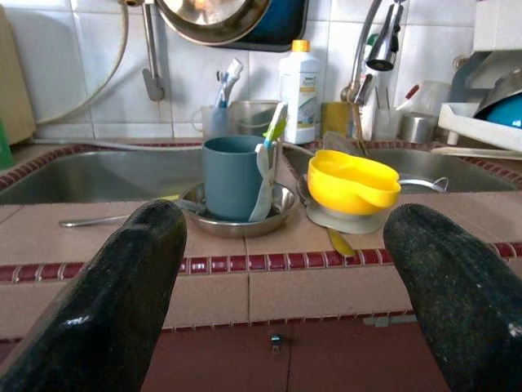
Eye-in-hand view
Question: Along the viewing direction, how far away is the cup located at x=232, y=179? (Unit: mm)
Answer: 341 millimeters

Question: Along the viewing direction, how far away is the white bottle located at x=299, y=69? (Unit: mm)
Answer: 701 millimeters

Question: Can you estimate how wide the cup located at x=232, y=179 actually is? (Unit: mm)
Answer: 63 millimeters

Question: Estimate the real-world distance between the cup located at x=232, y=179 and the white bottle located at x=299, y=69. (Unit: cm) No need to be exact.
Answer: 46 centimeters

